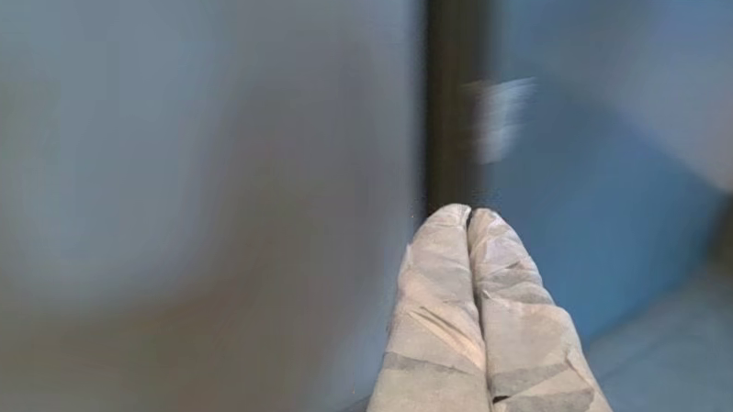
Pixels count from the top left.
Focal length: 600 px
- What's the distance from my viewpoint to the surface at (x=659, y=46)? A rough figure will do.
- About 0.67 m.
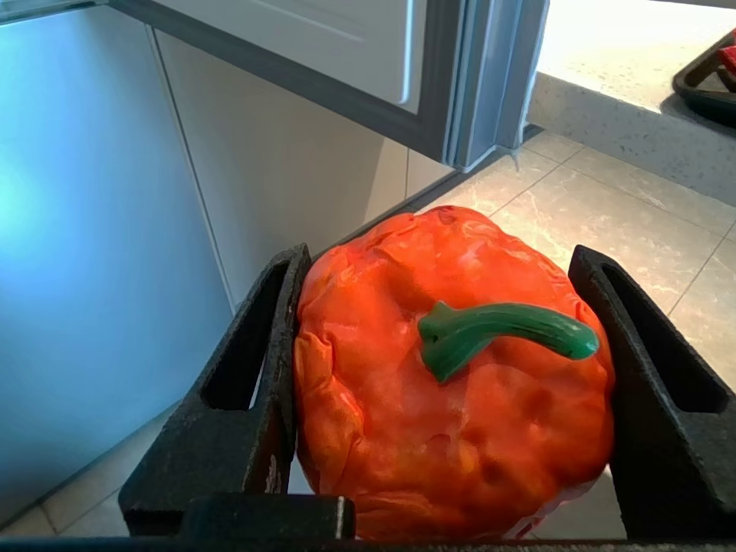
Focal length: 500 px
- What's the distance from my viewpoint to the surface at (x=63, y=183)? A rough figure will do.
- About 0.71 m.
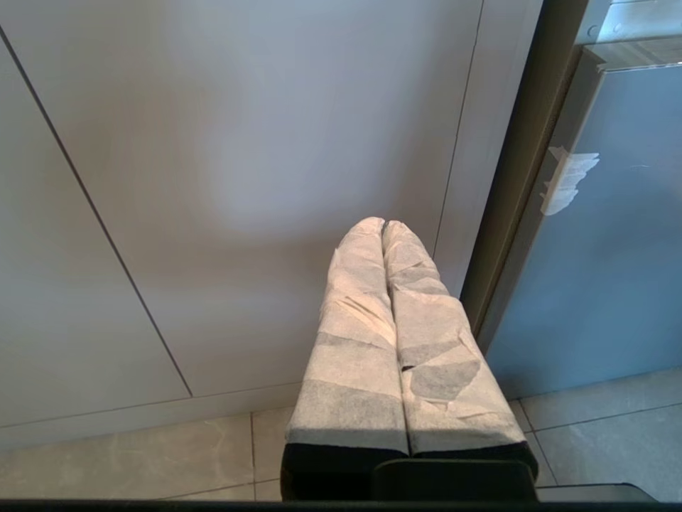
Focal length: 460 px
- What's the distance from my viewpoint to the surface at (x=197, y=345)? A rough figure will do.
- About 0.80 m.
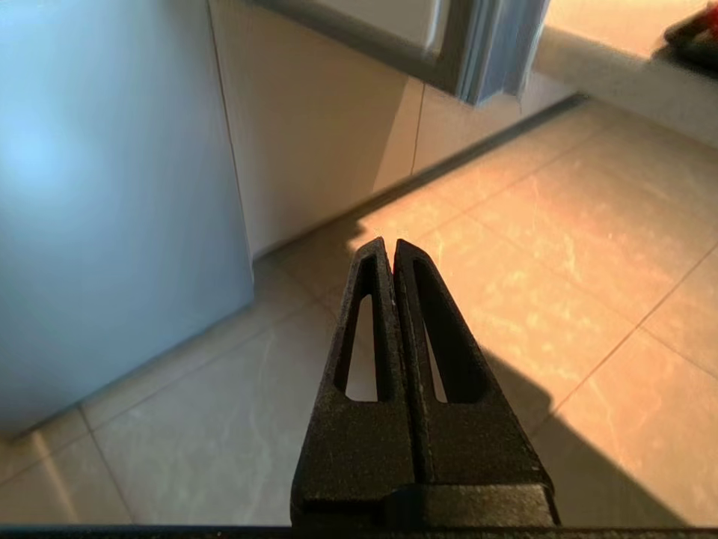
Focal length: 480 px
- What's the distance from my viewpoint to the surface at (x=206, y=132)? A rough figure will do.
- About 0.88 m.
